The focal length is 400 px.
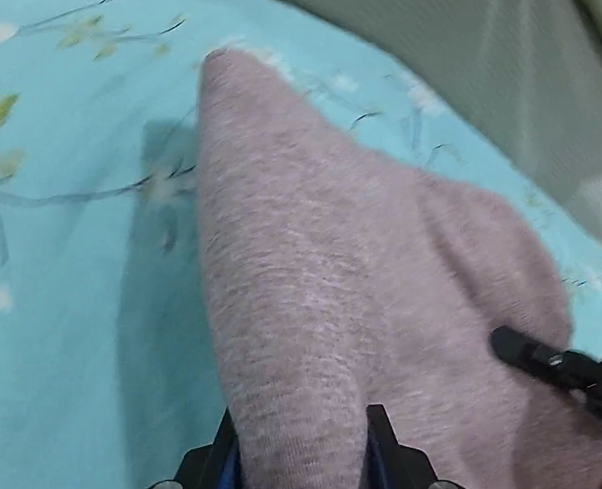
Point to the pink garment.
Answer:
(346, 279)

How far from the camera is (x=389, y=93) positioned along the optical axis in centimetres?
39.0

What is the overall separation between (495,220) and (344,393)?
0.664 ft

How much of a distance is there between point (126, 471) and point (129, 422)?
0.056ft

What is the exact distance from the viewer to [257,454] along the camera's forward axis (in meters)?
0.085

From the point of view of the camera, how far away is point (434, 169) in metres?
0.363

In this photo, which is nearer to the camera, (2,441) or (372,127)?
(2,441)

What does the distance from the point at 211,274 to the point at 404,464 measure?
2.96 inches

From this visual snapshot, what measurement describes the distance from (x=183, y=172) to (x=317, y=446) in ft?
0.522

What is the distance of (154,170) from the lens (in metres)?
0.191

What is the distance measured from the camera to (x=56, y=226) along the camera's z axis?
5.64 inches

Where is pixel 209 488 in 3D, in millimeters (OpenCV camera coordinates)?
(-19, 50, 70)

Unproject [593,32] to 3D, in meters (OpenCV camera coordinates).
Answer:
(0.389, -0.314, 0.380)

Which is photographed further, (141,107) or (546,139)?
(546,139)

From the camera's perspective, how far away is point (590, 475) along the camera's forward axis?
5.86 inches

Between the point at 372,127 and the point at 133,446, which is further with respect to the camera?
the point at 372,127

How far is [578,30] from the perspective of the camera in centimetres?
38.2

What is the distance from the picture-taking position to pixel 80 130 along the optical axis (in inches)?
7.07
